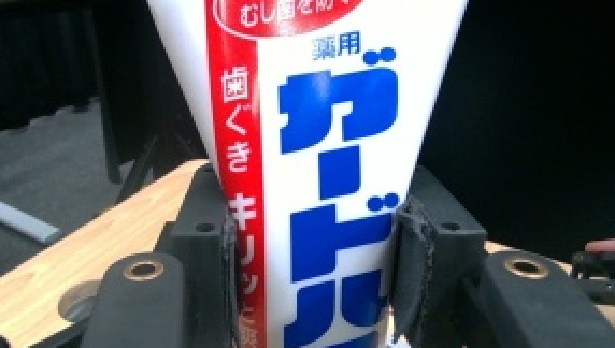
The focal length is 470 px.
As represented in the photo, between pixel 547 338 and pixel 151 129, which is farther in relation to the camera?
pixel 151 129

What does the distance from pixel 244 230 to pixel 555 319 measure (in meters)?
0.052

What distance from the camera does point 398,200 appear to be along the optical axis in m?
0.092

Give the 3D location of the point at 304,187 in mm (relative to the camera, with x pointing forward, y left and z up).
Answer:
(85, 1, -3)

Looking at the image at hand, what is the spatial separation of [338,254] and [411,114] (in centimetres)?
3.0

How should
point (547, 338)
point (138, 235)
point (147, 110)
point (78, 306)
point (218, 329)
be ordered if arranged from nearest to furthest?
1. point (547, 338)
2. point (218, 329)
3. point (78, 306)
4. point (138, 235)
5. point (147, 110)

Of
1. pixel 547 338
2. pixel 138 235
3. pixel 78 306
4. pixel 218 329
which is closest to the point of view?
pixel 547 338

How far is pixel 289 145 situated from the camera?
0.270ft

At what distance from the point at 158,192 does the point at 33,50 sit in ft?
6.692

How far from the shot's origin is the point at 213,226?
0.262 ft

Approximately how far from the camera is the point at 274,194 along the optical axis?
0.278 ft

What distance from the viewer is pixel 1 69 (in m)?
1.988

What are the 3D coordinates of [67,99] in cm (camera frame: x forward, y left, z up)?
(234.7, 123.8, 38.3)

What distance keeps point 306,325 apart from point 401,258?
0.92 inches

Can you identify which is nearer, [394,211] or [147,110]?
[394,211]

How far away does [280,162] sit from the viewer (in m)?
0.083

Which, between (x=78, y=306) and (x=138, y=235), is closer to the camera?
(x=78, y=306)

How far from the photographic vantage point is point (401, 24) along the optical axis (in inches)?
3.18

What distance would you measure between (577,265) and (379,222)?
0.317 meters

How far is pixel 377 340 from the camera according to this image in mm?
101

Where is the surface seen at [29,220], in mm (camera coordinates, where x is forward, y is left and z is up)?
(1452, 909, -150)

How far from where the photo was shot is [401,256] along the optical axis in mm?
93

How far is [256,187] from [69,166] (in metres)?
2.033
